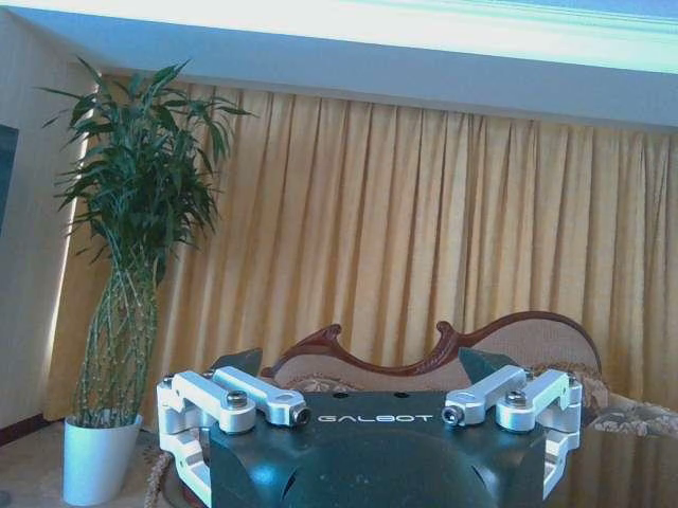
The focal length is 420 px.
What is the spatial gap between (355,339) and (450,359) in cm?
71.9

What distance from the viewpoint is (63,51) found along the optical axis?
242.7cm

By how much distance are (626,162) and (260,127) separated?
247.4cm

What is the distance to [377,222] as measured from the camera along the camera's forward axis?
8.934ft

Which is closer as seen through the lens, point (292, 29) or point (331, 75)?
point (292, 29)

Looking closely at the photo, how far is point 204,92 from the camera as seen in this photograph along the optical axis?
281.6 cm

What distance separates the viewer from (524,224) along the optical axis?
2737 millimetres

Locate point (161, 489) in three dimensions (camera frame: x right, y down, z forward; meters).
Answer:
(-0.508, 0.657, 1.177)

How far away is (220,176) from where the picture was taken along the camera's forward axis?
2.76m

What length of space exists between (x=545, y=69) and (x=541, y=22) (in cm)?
21.0

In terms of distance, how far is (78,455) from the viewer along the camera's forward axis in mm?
1845

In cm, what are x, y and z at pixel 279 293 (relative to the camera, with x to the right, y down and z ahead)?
(-39.4, 22.4, 269.9)

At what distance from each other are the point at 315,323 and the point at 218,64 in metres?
1.64

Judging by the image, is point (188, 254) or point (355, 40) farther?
point (188, 254)

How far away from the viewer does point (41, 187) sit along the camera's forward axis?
241.8 centimetres

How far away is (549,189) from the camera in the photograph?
2766 millimetres

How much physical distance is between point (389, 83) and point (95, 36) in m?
1.62

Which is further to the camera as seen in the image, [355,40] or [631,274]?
[631,274]

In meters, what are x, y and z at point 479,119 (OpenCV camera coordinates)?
(0.940, -0.947, 2.808)

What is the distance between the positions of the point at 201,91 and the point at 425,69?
5.036ft

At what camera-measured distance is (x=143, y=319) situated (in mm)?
2073
